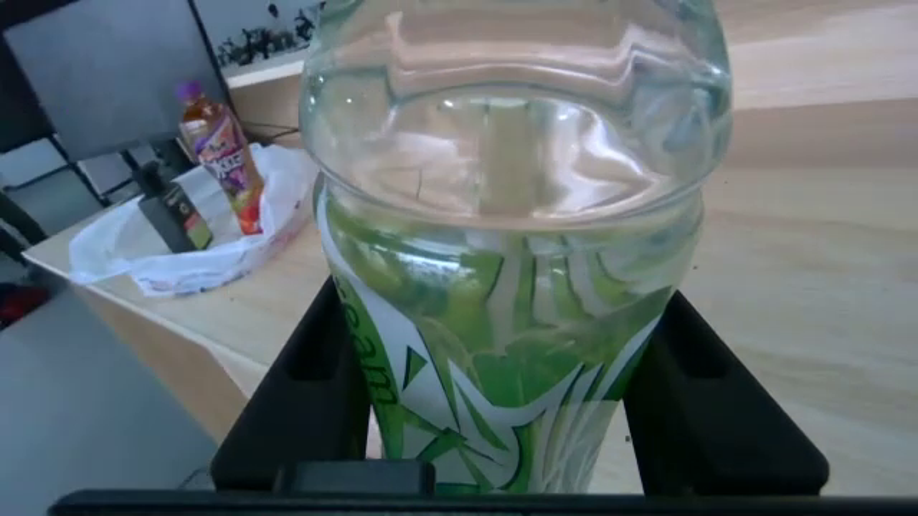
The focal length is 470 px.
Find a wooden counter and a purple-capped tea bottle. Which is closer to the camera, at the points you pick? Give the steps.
Wooden counter: at (825, 273), depth ≈ 29.3 cm
Purple-capped tea bottle: at (221, 155), depth ≈ 56.9 cm
Depths: 29.3 < 56.9
Answer: wooden counter
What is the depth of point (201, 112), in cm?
55.4
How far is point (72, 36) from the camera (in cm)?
88.8
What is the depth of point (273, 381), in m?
0.080
